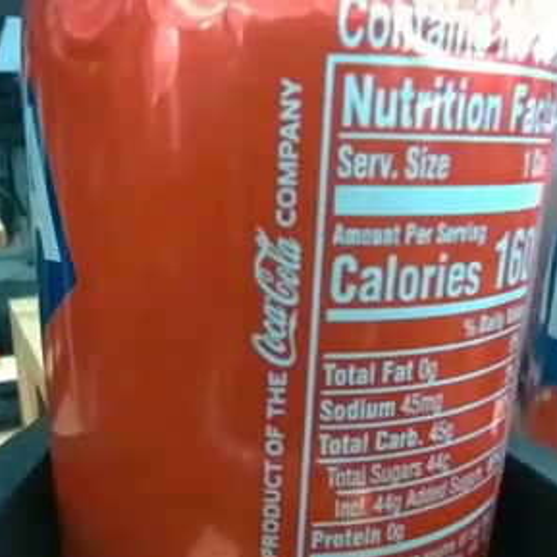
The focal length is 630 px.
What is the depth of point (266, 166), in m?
0.055
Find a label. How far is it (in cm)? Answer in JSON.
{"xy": [392, 268], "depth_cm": 5.9}
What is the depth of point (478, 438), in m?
0.072
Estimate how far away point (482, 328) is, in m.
0.066
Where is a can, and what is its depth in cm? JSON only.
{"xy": [290, 147], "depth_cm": 5.5}
